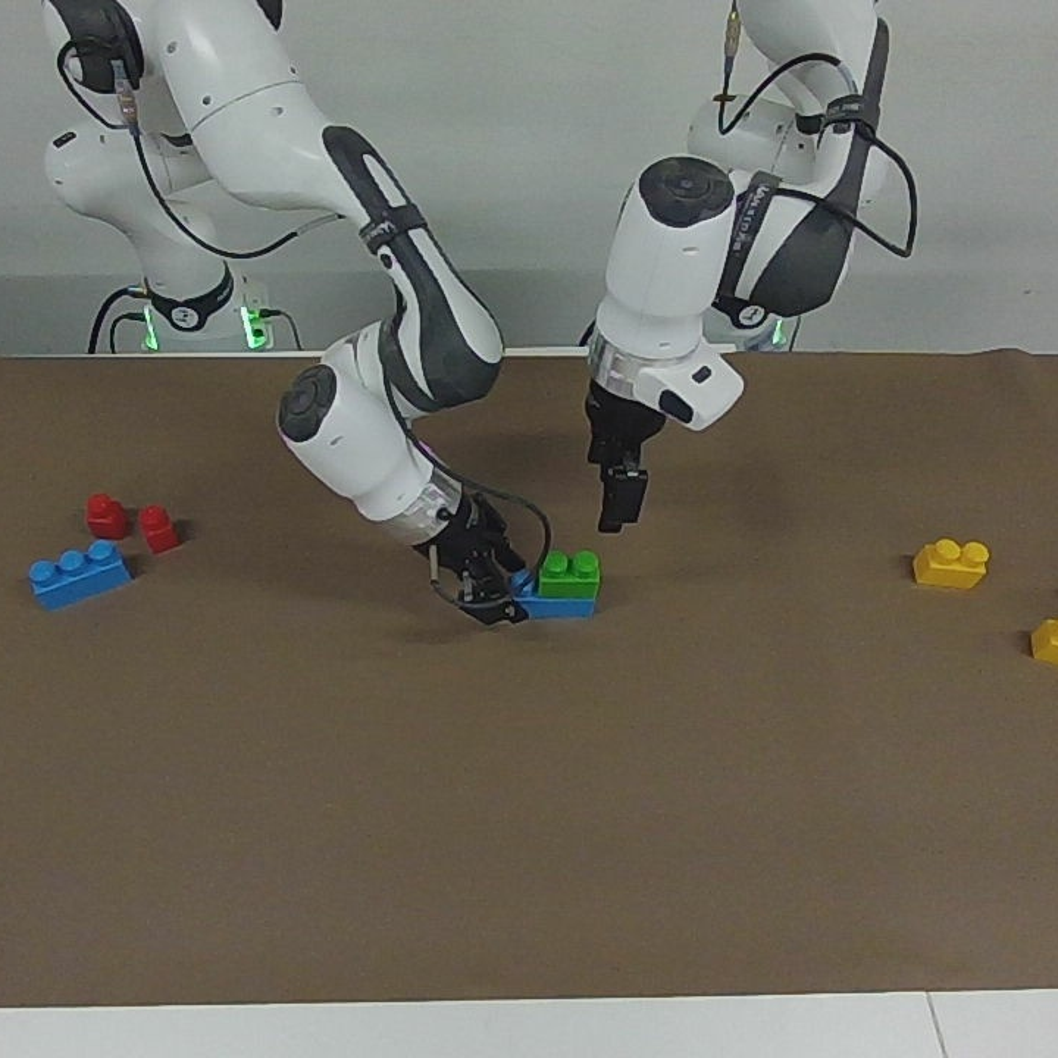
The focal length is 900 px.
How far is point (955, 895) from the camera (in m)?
0.841
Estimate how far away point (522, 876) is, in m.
0.846
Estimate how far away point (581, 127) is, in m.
1.653
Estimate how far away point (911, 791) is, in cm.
89.6
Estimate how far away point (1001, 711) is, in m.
0.952
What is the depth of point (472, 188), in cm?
175.1
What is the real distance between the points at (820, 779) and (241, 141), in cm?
80.3
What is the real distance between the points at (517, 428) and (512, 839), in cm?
52.7
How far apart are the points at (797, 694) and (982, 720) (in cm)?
19.1
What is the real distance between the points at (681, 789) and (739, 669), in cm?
15.5
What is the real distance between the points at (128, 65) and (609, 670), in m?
0.736
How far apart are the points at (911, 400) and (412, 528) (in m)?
0.763
